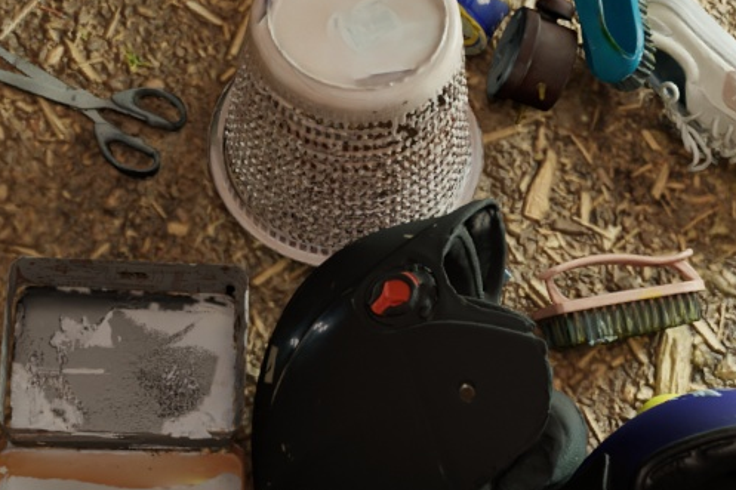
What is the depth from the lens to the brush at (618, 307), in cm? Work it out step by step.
Opposite edges: (532, 315), (704, 285)
Physical size parallel to the image plane ~ 14.4 cm
Apparent size = sqrt((704 - 532)**2 + (315 - 285)**2) = 175 px
Focal length ~ 1360 px
Depth = focal length * physical size / apparent size = 1360 * 14.4 / 175 = 111.9 cm
